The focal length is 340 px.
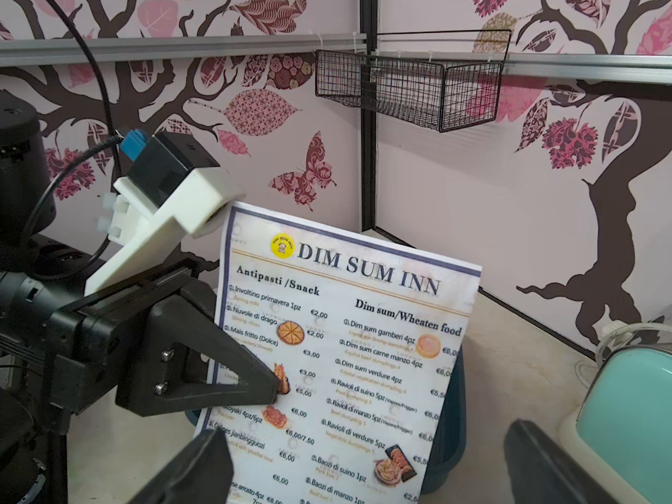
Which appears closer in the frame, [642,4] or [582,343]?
[642,4]

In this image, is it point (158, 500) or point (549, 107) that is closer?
point (158, 500)

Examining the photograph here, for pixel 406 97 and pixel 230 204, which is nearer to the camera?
pixel 230 204

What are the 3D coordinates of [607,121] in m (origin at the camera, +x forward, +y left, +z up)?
(0.479, -0.409, 0.183)

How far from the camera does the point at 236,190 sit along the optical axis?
19.6cm

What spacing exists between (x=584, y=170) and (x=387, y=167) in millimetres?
466

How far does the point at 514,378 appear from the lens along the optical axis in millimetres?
530

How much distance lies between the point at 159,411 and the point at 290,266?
113 millimetres

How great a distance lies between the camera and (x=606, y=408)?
1.192 ft

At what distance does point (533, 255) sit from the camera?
633 millimetres

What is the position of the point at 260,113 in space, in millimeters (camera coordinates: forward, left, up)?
(746, 155, 275)

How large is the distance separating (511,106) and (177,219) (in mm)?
611

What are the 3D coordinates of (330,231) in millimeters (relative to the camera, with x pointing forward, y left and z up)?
(183, 2, 10)

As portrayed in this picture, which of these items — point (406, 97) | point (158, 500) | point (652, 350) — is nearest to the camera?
point (158, 500)

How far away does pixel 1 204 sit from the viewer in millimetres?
182

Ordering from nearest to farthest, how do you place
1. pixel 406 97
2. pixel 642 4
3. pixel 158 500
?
pixel 158 500 → pixel 642 4 → pixel 406 97

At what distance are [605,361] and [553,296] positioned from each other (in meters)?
0.28

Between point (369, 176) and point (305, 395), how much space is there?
0.78 metres

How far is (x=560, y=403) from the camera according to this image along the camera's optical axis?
0.48 metres

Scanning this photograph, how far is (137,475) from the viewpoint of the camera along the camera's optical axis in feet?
1.50

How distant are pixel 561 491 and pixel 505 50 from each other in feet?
2.16

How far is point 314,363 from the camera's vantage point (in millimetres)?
204

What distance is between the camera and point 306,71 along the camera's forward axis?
0.76 metres
